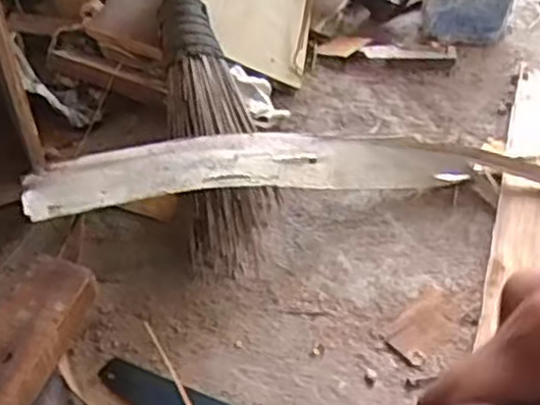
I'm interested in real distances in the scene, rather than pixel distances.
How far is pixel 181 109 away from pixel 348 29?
402mm

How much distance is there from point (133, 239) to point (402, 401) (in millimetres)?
336

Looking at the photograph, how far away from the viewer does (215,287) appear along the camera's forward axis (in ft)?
2.634

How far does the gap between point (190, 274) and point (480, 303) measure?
30.9cm

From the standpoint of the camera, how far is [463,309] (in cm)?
78.3

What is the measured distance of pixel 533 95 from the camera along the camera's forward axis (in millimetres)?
1003

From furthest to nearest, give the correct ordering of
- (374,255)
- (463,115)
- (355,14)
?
1. (355,14)
2. (463,115)
3. (374,255)

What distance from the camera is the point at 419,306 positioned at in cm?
78.4

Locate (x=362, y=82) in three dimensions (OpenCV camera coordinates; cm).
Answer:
(13.0, -16.9, 104.0)

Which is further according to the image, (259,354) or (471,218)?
(471,218)

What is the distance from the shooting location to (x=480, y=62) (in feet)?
3.503

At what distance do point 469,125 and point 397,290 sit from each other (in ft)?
0.997

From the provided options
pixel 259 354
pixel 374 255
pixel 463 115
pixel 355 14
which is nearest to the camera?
pixel 259 354

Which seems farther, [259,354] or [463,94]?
[463,94]

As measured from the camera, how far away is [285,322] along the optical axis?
775 mm

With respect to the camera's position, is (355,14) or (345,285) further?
(355,14)

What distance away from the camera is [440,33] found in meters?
1.075

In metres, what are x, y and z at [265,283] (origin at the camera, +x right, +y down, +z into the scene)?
(-0.004, 0.086, 0.808)

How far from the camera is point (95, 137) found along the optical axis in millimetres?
956

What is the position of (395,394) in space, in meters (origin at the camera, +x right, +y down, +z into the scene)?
(0.120, 0.182, 0.719)

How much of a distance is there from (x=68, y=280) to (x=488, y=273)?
0.439 metres

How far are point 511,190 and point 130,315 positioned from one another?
1.542 ft

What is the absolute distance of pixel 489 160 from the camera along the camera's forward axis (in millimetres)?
885
